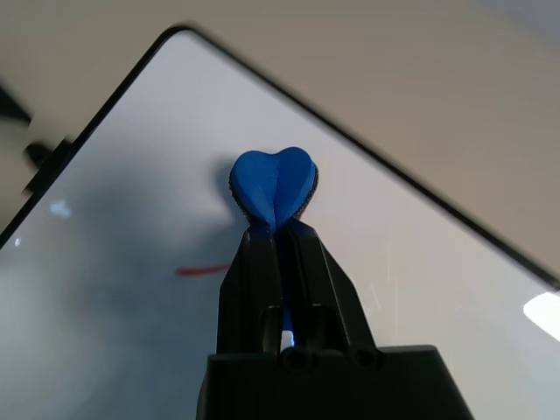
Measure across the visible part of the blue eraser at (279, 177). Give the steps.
Real span ≈ 3.9 cm
Edges: (239, 206), (310, 156)
Apparent span = √((310 - 239)² + (206 - 156)²) = 87 px
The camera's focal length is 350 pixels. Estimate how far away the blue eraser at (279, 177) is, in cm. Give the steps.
Distance = focal length × real span / apparent span = 350 × 3.9 / 87 = 15.7 cm
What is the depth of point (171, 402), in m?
0.163
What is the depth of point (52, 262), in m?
0.180
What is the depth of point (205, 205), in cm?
18.4
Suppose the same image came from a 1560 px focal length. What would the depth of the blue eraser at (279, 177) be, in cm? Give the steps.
Distance = focal length × real span / apparent span = 1560 × 3.9 / 87 = 69.9 cm
